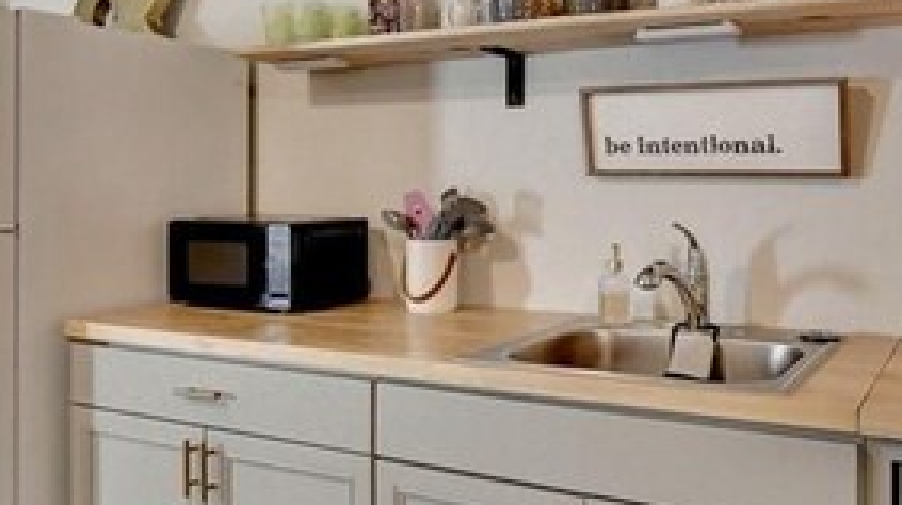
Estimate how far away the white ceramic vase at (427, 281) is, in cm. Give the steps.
Edges: (431, 238), (431, 315)
Real size: about 19.6 cm
Size in the image = 315 - 238 = 77 px
Focal length: about 870 px
Distance = focal length * real size / size in the image = 870 * 19.6 / 77 = 221.5 cm
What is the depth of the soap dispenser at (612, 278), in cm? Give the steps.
Edges: (614, 242), (614, 324)
Real size: about 19.9 cm
Size in the image = 324 - 242 = 82 px
Distance = focal length * real size / size in the image = 870 * 19.9 / 82 = 211.1 cm
